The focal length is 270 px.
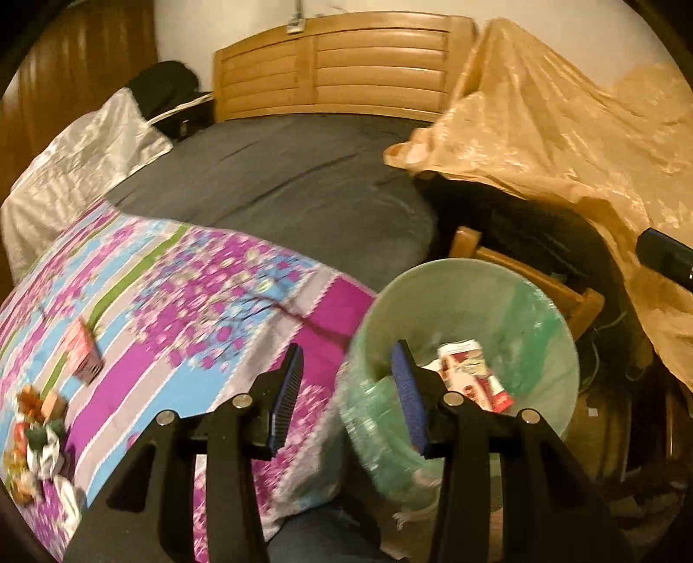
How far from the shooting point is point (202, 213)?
53.1 cm

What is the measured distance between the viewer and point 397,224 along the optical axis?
45.8 centimetres

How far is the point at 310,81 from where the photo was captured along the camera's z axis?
99.7 cm

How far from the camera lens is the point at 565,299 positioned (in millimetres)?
286

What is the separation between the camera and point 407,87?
850mm

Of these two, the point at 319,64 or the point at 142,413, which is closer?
the point at 142,413

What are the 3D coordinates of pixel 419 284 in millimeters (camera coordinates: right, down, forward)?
(82, -2, 304)

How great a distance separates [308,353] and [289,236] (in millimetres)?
227

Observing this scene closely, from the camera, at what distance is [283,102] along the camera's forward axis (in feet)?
3.69

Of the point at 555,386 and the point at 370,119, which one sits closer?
the point at 555,386

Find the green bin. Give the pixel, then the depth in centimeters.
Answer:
[477,277], 30.9 centimeters

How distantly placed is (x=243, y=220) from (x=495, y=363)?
51.3 cm

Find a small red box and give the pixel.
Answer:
[85, 351]

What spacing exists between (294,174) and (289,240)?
0.907 ft

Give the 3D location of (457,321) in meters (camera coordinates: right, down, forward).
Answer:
(0.151, 0.049, 0.348)

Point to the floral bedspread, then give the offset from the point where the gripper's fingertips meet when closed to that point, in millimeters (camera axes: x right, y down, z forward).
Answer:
(182,303), offset (-254, -8, 217)

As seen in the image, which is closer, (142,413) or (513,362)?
(142,413)

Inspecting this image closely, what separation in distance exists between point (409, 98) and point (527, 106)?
647 mm

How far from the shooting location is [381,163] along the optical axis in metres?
0.63

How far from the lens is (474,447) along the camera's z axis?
0.05 metres
